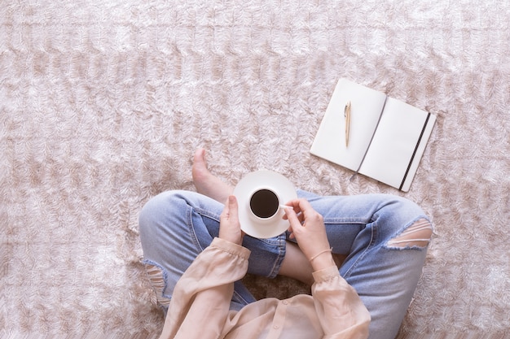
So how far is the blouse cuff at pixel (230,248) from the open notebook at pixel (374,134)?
about 1.9 ft
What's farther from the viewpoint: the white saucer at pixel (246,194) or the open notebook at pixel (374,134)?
the open notebook
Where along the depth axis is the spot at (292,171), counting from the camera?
about 6.8 ft
